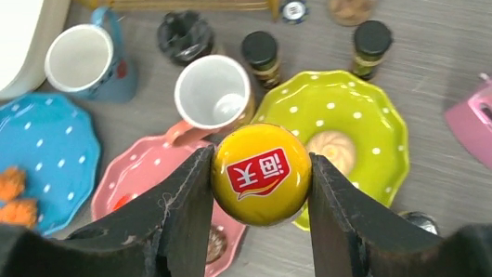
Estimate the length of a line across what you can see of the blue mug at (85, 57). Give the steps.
Physical size ~ 9.3 cm
Edge pixels: (75, 26), (100, 100)
Size in pixels = sqrt((100 - 75)**2 + (100 - 26)**2) = 78 px
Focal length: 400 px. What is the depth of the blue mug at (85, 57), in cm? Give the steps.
Distance from the camera = focal length * physical size / size in pixels = 400 * 9.3 / 78 = 47.7 cm
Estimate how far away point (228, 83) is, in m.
0.473
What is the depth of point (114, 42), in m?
0.474
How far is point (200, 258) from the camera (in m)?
0.115
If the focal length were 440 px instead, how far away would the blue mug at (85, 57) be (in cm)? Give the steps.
Distance from the camera = focal length * physical size / size in pixels = 440 * 9.3 / 78 = 52.5 cm
